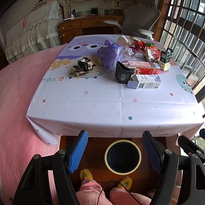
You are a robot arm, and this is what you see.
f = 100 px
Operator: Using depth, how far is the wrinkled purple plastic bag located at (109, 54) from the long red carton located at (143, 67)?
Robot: I'd say 124 mm.
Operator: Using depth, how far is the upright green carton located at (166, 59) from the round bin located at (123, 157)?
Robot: I'd say 765 mm.
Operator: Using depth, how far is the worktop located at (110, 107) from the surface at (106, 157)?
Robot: I'd say 435 mm.
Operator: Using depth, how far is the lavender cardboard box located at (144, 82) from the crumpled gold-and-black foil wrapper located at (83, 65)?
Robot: I'd say 205 mm.
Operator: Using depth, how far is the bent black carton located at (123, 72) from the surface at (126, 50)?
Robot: I'd say 154 mm.
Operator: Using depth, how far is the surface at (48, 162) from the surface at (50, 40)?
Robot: I'd say 1794 mm.
